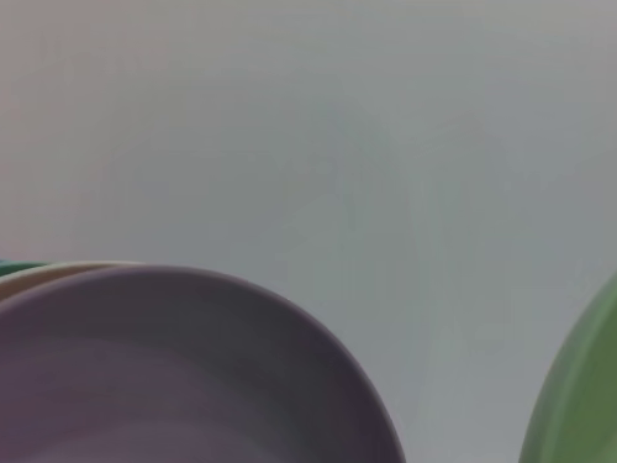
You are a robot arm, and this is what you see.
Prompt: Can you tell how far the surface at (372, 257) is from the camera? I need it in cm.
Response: 50.2 cm

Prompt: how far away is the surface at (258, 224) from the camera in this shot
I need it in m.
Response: 0.477 m

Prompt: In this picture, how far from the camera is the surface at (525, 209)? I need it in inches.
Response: 21.0 in

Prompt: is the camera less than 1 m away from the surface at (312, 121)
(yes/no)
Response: yes

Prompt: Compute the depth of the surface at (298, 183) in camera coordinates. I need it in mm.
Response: 485 mm

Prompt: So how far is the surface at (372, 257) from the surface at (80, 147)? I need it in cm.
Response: 19.6 cm

